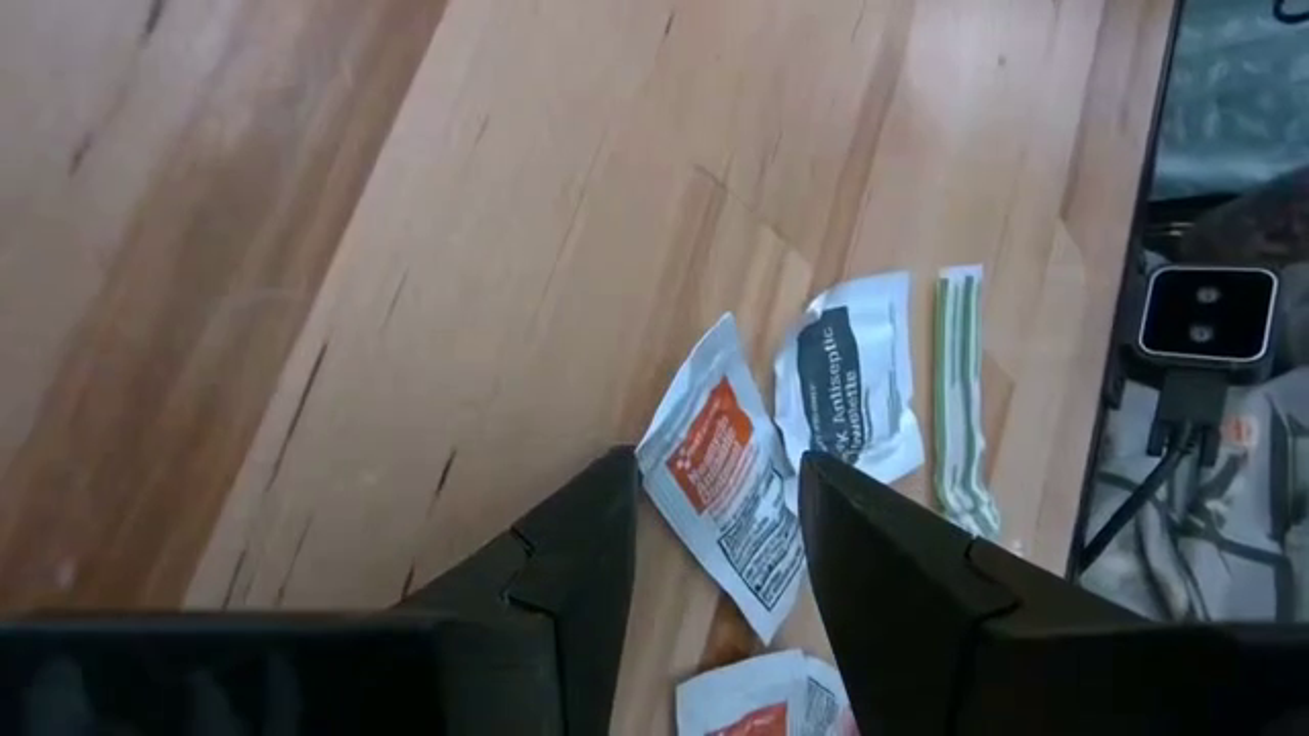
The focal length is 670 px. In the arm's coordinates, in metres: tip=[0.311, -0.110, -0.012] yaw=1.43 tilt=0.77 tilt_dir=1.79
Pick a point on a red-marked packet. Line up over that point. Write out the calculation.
Red-marked packet: pixel (720, 491)
Going straight down, the gripper lands at: (671, 476)
Offset right in the image ≈ 0.012 m
Offset up in the image ≈ -0.005 m
Image right, in the arm's axes = (cos(yaw), sin(yaw)) = (cos(1.43), sin(1.43)) = (0.140, 0.990)
Image up, in the arm's axes = (-sin(yaw), cos(yaw)) = (-0.990, 0.140)
Move = offset right · image right + offset up · image up = 0.012 · (0.140, 0.990) + (-0.005) · (-0.990, 0.140) = (0.007, 0.011) m
Target = tip + move = (0.311, -0.110) + (0.007, 0.011) = (0.318, -0.099) m
Distance to move = √(0.007² + 0.011²) = 0.013 m
Lined up before moving (within 0.02 m)? 0.013 < 0.02, so yes
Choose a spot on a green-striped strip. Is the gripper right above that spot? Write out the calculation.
Green-striped strip: pixel (958, 399)
Going straight down, the gripper lands at: (671, 476)
Offset right in the image ≈ 0.114 m
Offset up in the image ≈ 0.003 m
Image right, in the arm's axes = (cos(yaw), sin(yaw)) = (cos(1.43), sin(1.43)) = (0.140, 0.990)
Image up, in the arm's axes = (-sin(yaw), cos(yaw)) = (-0.990, 0.140)
Move = offset right · image right + offset up · image up = 0.114 · (0.140, 0.990) + 0.003 · (-0.990, 0.140) = (0.013, 0.113) m
Target = tip + move = (0.311, -0.110) + (0.013, 0.113) = (0.324, 0.003) m
Distance to move = √(0.013² + 0.113²) = 0.114 m
Lined up (within 0.02 m)? 0.114 ≥ 0.02, so no
